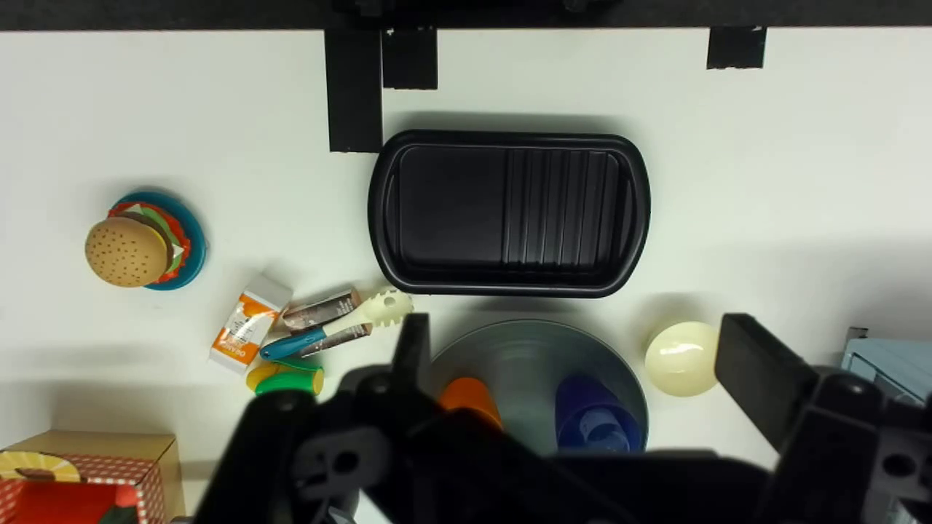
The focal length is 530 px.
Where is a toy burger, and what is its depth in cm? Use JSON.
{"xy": [143, 246], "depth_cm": 46.4}
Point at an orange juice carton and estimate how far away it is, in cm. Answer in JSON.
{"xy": [263, 299], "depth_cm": 49.6}
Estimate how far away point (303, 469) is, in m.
0.097
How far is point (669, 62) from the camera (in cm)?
47.7
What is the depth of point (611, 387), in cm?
54.0
